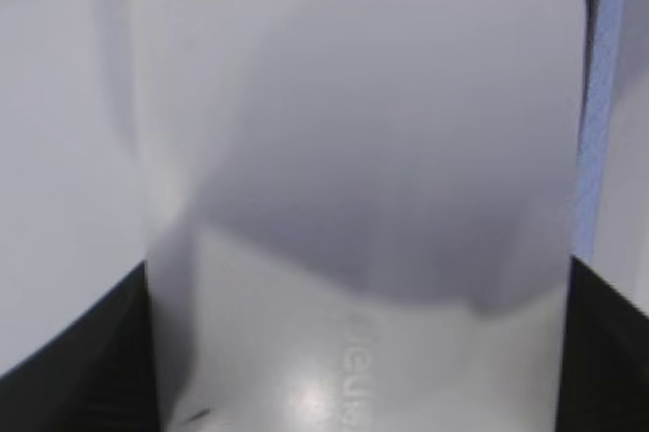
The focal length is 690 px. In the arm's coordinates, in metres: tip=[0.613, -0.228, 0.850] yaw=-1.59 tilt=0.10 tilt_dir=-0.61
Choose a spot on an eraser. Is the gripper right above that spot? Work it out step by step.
Eraser: at (360, 119)
Where the gripper would land: (356, 295)
Gap right in the picture ≈ -0.001 m
Gap up in the picture ≈ 0.036 m
Picture right, in the arm's axes = (cos(yaw), sin(yaw)) = (cos(-1.59), sin(-1.59)) = (-0.019, -1.000)
Picture up, in the arm's axes = (-sin(yaw), cos(yaw)) = (1.000, -0.019)
Move = gap right × picture right + gap up × picture up = -0.001 × (-0.019, -1.000) + 0.036 × (1.000, -0.019) = (0.036, 0.000) m
Target = tip + move = (0.613, -0.228) + (0.036, 0.000) = (0.649, -0.228) m
Length of the move = √(0.036² + 0.000²) = 0.036 m
Lined up (within 0.02 m)? 0.036 ≥ 0.02, so no
